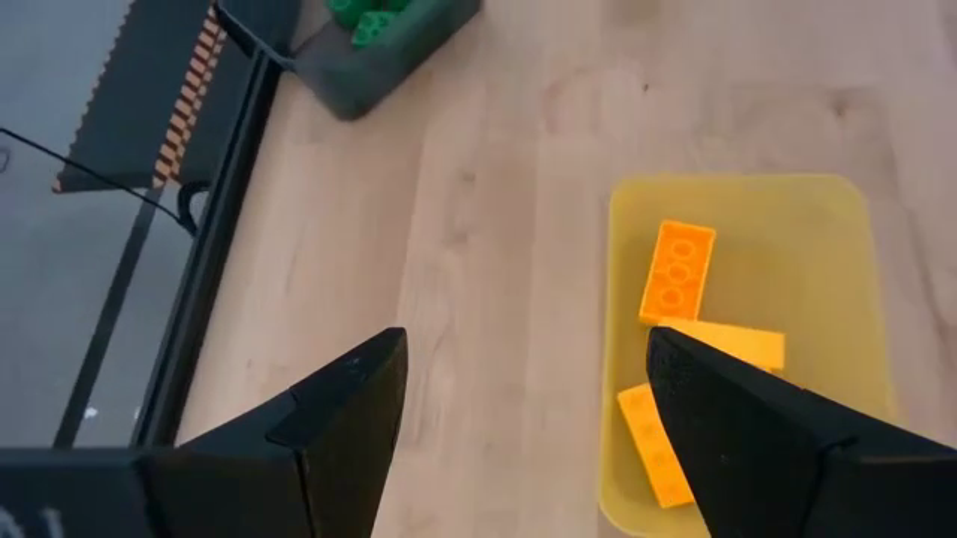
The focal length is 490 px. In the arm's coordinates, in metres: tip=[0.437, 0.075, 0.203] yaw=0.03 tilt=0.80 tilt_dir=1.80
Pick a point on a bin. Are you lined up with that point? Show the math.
Bin: at (838, 209)
Going straight down, the gripper lands at: (570, 445)
Error right in the picture ≈ 0.151 m
Error up in the picture ≈ 0.108 m
Picture right, in the arm's axes = (cos(yaw), sin(yaw)) = (cos(0.03), sin(0.03)) = (1.000, 0.030)
Picture up, in the arm's axes = (-sin(yaw), cos(yaw)) = (-0.030, 1.000)
Move = error right · picture right + error up · picture up = 0.151 · (1.000, 0.030) + 0.108 · (-0.030, 1.000) = (0.148, 0.113) m
New position = tip + move = (0.437, 0.075) + (0.148, 0.113) = (0.585, 0.188) m
Distance to move = √(0.148² + 0.113²) = 0.186 m
Lined up (within 0.02 m)? 0.186 ≥ 0.02, so no
